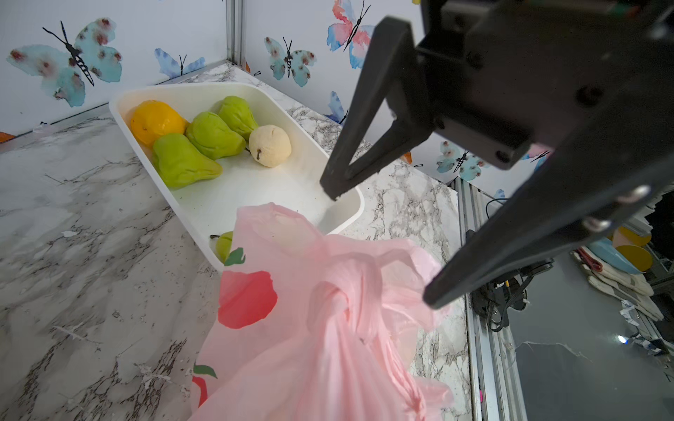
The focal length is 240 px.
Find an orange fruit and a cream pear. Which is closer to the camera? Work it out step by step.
Orange fruit: pixel (156, 122), depth ≈ 34.2 cm
Cream pear: pixel (270, 146), depth ≈ 40.4 cm
Comparison: 34.2 < 40.4
Closer to the camera: orange fruit
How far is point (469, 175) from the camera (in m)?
0.71
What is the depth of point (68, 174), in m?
0.32
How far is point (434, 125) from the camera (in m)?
0.12
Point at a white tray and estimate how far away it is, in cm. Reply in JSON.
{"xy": [121, 106], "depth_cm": 33.2}
